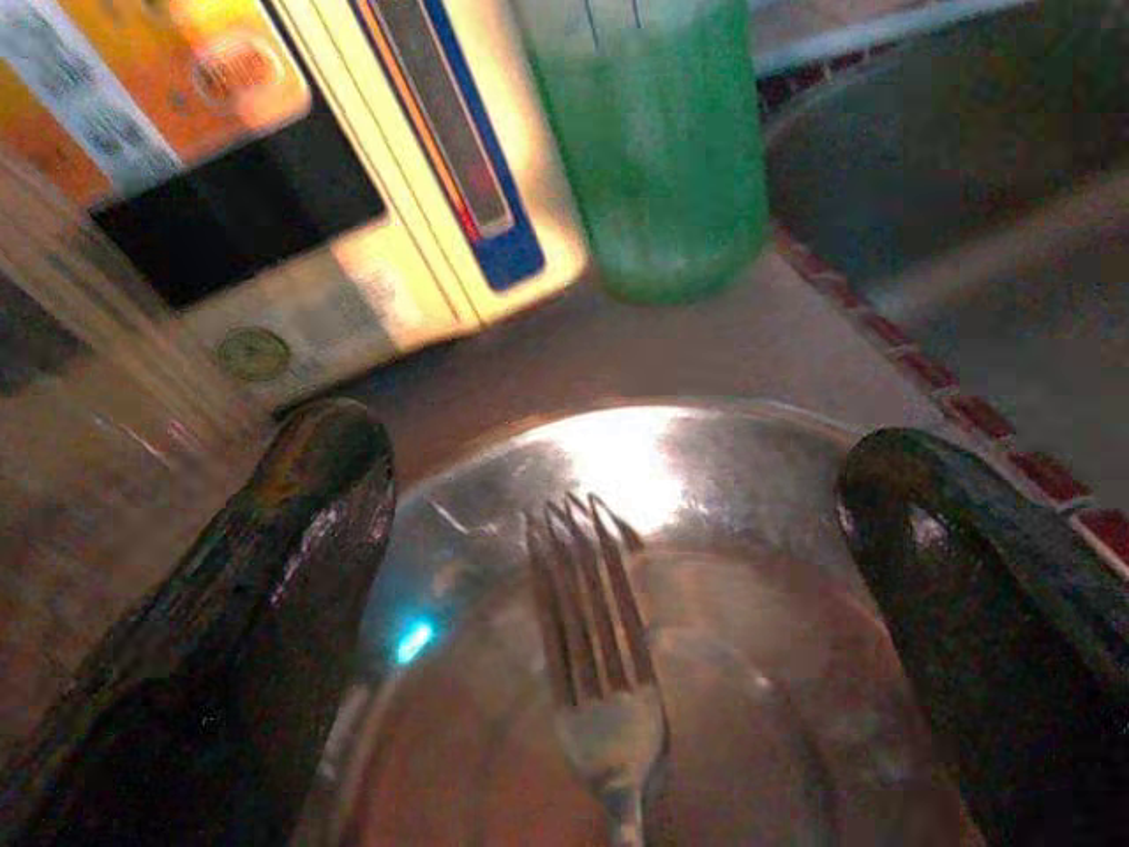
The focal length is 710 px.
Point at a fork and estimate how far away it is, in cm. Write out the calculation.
Pixel: (600, 689)
Endpoints: (548, 677), (653, 661)
Size in the image = sqrt((653 - 548)^2 + (677 - 661)^2) = 106 px
Actual size ≈ 2.5 cm
Distance from the camera = focal length * actual size / size in the image = 710 * 2.5 / 106 = 16.7 cm
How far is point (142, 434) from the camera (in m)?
0.17
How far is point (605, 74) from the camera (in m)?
0.18
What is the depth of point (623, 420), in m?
0.17
